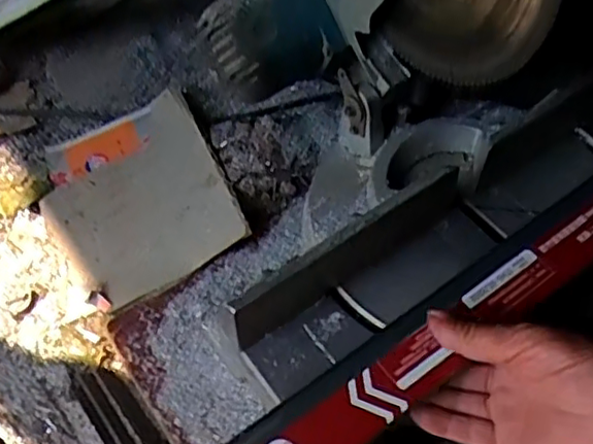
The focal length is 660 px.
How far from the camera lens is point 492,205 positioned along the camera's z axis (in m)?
0.60

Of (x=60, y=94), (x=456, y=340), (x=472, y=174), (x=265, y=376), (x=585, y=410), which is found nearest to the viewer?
(x=585, y=410)

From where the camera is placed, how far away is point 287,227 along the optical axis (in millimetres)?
671

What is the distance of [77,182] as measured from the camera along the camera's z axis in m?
0.72

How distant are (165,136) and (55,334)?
0.786ft

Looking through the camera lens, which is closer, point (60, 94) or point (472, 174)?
point (472, 174)

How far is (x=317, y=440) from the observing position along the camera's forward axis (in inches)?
16.22

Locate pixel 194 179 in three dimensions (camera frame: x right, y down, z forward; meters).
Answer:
(-0.106, -0.044, 0.690)

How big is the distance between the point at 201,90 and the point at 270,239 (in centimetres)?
22.8

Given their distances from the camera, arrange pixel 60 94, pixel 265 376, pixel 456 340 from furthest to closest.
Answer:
pixel 60 94 → pixel 265 376 → pixel 456 340

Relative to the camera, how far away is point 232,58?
0.56 meters

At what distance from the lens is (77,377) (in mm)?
601

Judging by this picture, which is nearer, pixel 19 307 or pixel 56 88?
pixel 19 307

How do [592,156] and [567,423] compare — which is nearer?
[567,423]

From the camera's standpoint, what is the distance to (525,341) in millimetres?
395

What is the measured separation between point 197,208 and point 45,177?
0.613 ft

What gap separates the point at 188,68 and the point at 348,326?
0.42 meters

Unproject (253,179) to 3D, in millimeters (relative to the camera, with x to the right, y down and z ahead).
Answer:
(-45, -44, 691)

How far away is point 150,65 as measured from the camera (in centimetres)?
82.4

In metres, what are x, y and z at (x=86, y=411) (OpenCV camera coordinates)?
(-0.184, 0.166, 0.583)

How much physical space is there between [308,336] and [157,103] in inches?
14.55

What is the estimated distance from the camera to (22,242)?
691 millimetres

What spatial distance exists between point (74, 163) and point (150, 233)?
144mm
